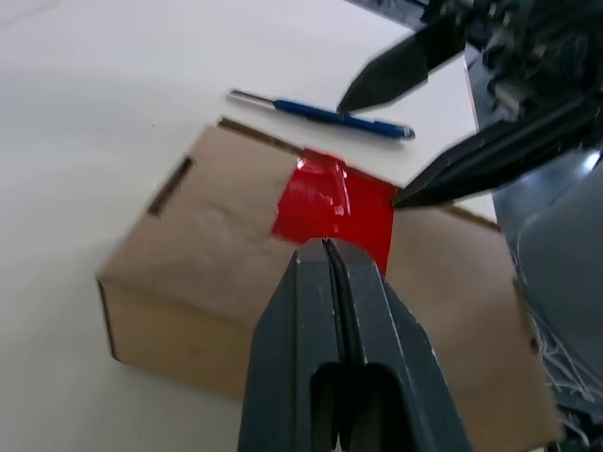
Prompt: Give me the range from the camera to the spot at pixel 521,320.
[A] 139mm [B] 78mm
Response: [A] 139mm

Prompt: How far does the camera sit from the spot at pixel 445,31?
[A] 190mm [B] 42mm [C] 89mm [D] 406mm
Response: [A] 190mm

Prompt: Say the depth of the spot at pixel 254,267.
[A] 114mm [B] 242mm [C] 514mm
Response: [A] 114mm

